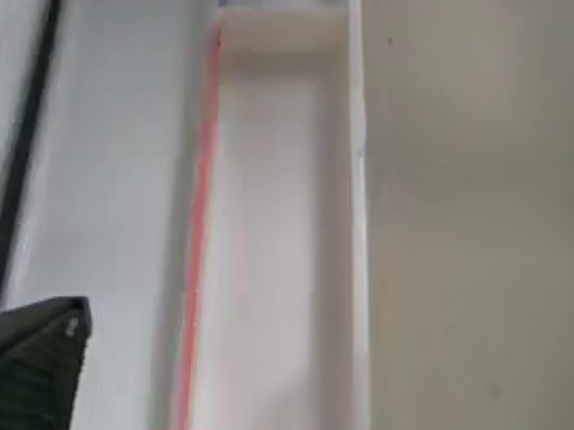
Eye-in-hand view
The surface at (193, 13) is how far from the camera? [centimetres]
about 23.3 centimetres

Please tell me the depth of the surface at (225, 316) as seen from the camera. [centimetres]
about 18.8 centimetres

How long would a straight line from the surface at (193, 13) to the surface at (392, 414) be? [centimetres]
about 12.3 centimetres

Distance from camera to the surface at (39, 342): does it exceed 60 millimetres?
yes

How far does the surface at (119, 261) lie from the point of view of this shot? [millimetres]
about 196 millimetres

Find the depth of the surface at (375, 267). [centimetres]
about 19.2 centimetres

